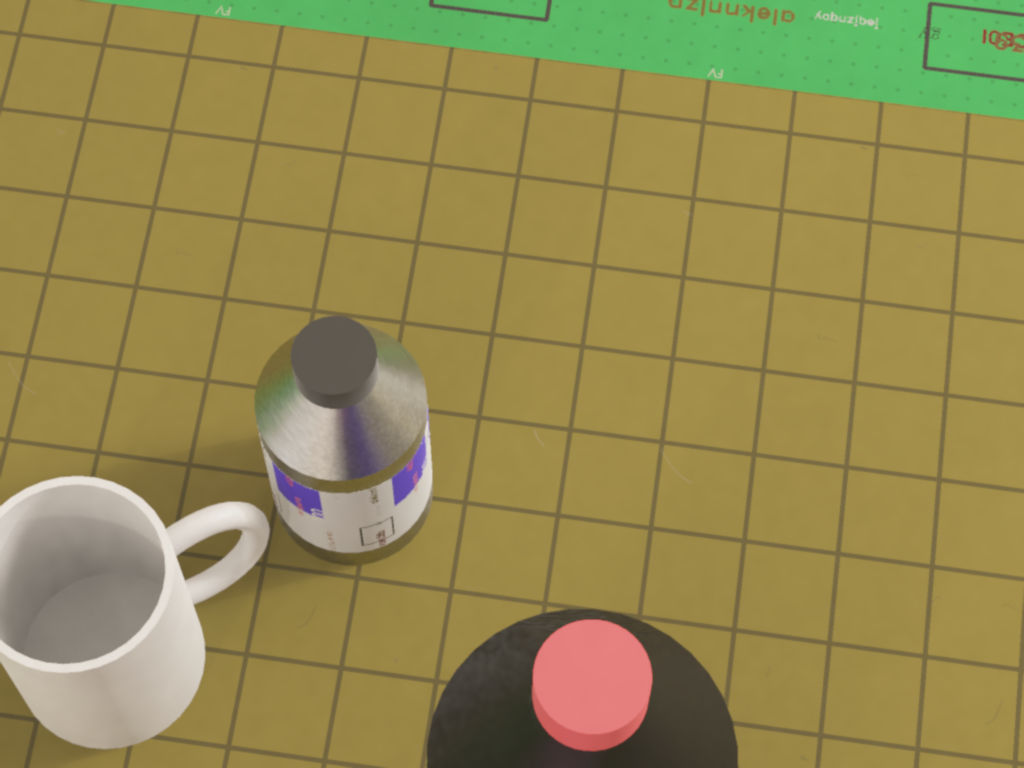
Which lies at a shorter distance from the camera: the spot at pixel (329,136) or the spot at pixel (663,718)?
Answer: the spot at pixel (663,718)
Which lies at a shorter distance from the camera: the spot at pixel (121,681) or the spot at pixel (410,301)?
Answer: the spot at pixel (121,681)
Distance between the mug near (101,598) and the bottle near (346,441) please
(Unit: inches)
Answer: 6 inches
